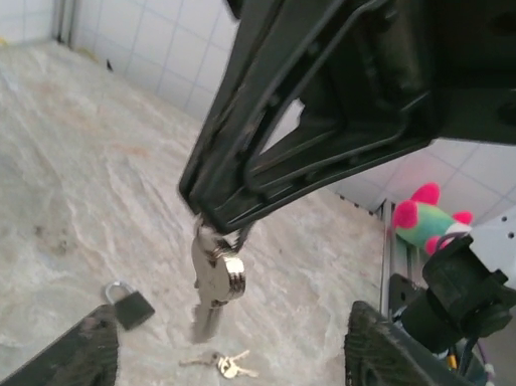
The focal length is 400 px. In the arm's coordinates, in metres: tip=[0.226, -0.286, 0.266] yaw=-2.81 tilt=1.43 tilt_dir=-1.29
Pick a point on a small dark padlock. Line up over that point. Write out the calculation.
Small dark padlock: pixel (129, 304)
Going straight down, the gripper lands: below the image
Offset right in the image ~ -0.012 m
Offset up in the image ~ 0.181 m
Image right, in the arm's axes = (cos(yaw), sin(yaw)) = (cos(-2.81), sin(-2.81)) = (-0.946, -0.326)
Image up, in the arm's axes = (-sin(yaw), cos(yaw)) = (0.326, -0.946)
Move = offset right * image right + offset up * image up = -0.012 * (-0.946, -0.326) + 0.181 * (0.326, -0.946) = (0.070, -0.167) m
Target = tip + move = (0.226, -0.286) + (0.070, -0.167) = (0.296, -0.453) m
Distance to move = sqrt(0.070**2 + (-0.167)**2) = 0.181 m
Lined up already (within 0.02 m)? 0.181 >= 0.02, so no
